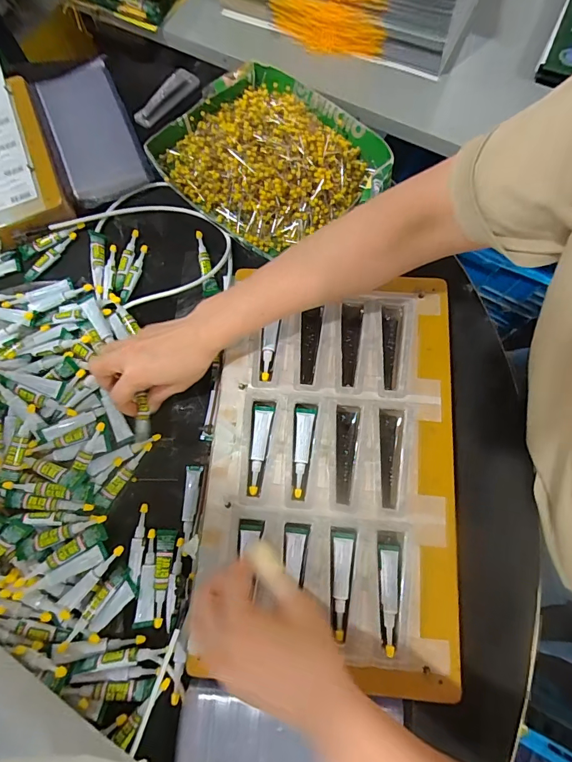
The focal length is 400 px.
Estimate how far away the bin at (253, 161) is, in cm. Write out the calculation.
Endpoints: (209, 87), (340, 216)
True span ~ 22.7 cm
Apparent span = sqrt((340 - 209)**2 + (216 - 87)**2) = 184 px
Depth = focal length * true span / apparent span = 400 * 22.7 / 184 = 49.3 cm
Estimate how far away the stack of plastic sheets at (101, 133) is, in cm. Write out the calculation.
Endpoints: (66, 72), (116, 199)
True span ~ 17.7 cm
Apparent span = sqrt((116 - 66)**2 + (199 - 72)**2) = 136 px
Depth = focal length * true span / apparent span = 400 * 17.7 / 136 = 52.1 cm
